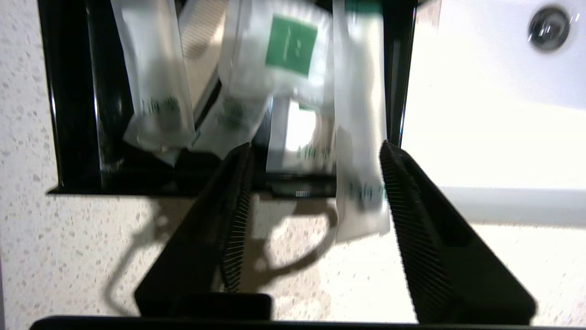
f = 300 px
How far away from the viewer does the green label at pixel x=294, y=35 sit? Roughly 169 mm
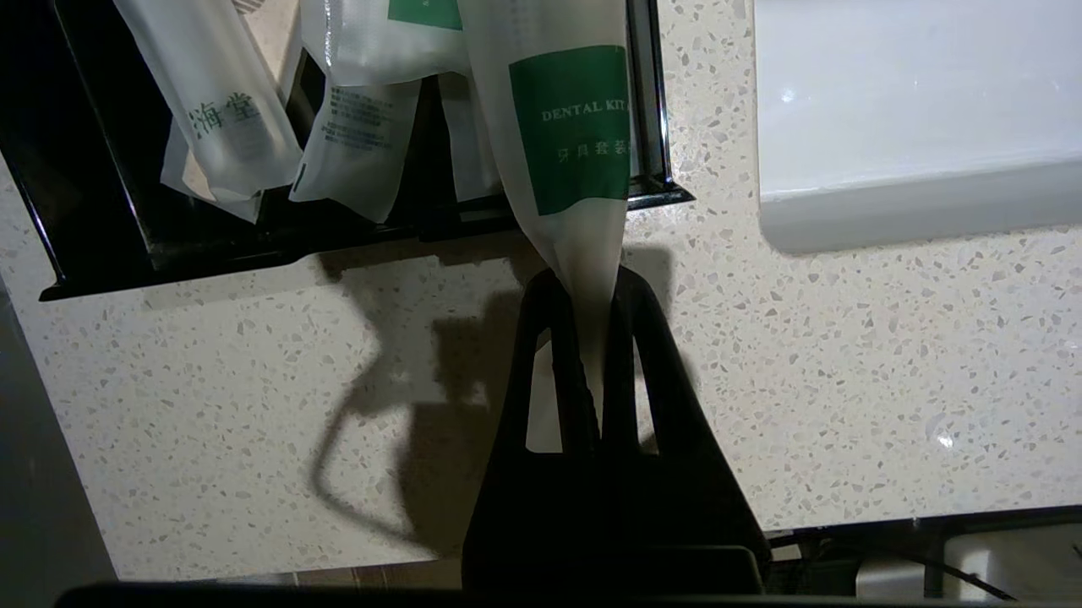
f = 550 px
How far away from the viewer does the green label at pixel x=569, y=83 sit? Roughly 101 mm
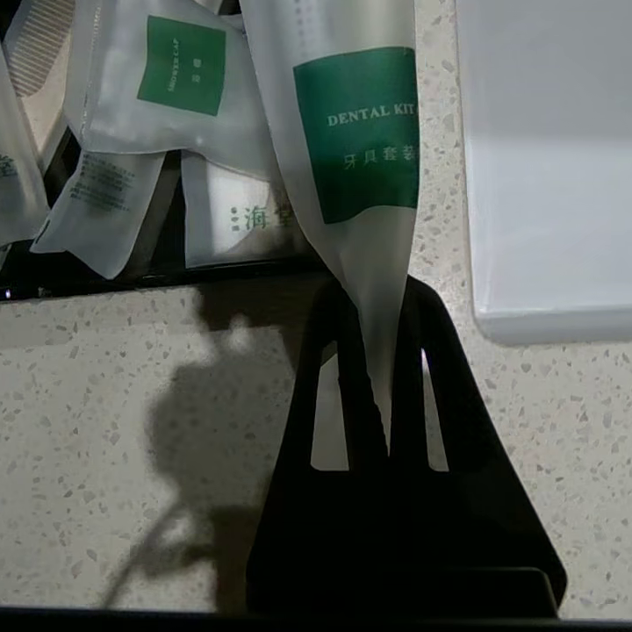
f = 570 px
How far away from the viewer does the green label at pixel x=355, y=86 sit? Roughly 100 mm
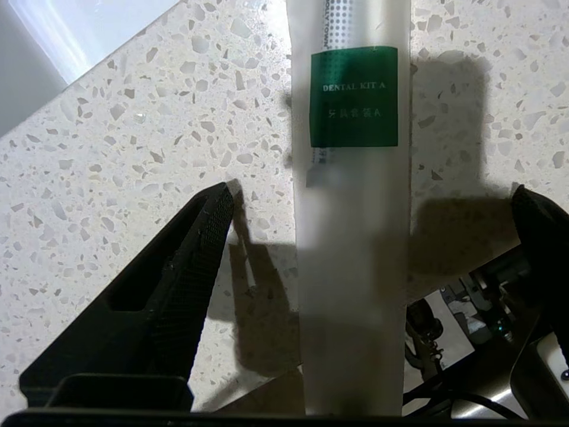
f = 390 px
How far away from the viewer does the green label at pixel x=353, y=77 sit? Roughly 111 mm
